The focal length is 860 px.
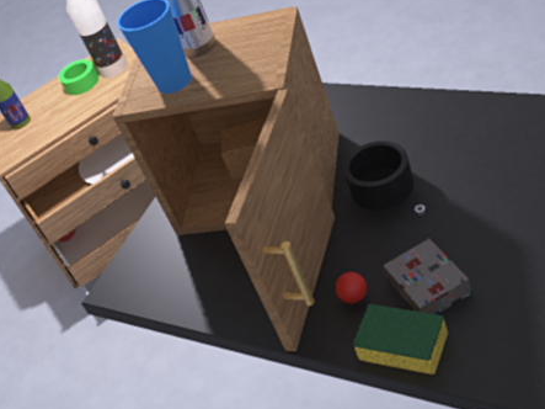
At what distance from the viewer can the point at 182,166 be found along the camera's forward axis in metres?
1.350

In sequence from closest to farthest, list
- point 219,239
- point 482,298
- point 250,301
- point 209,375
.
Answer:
1. point 482,298
2. point 250,301
3. point 219,239
4. point 209,375

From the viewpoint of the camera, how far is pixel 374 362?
41.79 inches

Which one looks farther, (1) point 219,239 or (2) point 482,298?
(1) point 219,239

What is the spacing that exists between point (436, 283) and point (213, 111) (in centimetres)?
48.9

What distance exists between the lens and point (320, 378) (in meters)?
2.158

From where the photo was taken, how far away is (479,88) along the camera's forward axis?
2.741m

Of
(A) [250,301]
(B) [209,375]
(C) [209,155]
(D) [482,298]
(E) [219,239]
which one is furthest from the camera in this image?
(B) [209,375]

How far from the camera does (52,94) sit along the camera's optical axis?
253.6 cm

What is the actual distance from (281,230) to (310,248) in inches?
4.15

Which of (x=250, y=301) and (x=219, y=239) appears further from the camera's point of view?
(x=219, y=239)

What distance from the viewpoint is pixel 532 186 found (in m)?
1.187

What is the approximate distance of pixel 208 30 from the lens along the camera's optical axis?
119.5 centimetres

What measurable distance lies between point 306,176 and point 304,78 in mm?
153

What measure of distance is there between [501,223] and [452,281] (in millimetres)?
134

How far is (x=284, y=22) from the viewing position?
3.944ft

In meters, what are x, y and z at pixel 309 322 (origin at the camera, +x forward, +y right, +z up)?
(1.137, 0.048, -0.153)

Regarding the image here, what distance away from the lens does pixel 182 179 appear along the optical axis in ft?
4.410

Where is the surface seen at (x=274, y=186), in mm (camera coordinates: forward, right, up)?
(1048, 3, 22)

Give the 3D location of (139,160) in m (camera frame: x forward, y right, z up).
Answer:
(1.221, -0.189, 0.062)

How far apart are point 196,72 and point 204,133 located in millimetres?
247

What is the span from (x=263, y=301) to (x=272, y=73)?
0.299 m

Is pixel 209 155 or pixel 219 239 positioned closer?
pixel 219 239
